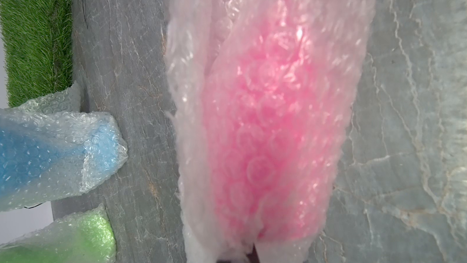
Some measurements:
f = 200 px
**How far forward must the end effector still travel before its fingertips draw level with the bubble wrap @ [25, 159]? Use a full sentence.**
Depth-wise, along the approach, the bubble wrap @ [25, 159] lies in front of the fingers by 0.118 meters.

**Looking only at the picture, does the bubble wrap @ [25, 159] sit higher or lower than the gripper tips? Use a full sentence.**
In the picture, the bubble wrap @ [25, 159] appears higher than the gripper tips.

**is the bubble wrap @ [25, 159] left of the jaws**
Yep

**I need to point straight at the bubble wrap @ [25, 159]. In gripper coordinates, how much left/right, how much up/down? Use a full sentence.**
To line the gripper up with the bubble wrap @ [25, 159] in its own frame, it should move 0.227 meters to the left and 0.031 meters down.

